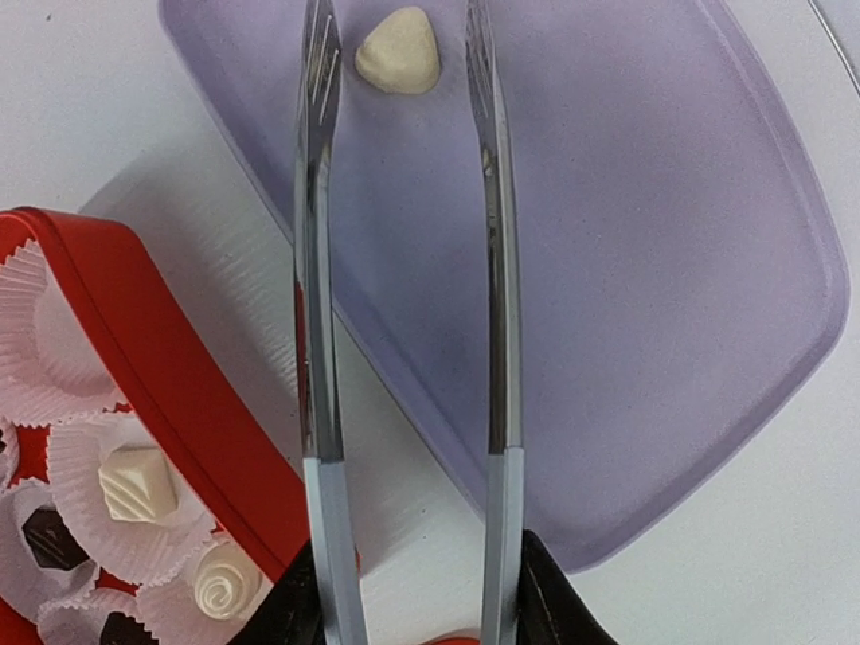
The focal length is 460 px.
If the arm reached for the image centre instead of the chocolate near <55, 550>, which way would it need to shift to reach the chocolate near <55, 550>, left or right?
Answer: Left.
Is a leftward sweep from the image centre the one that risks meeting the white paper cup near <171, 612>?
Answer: Yes.
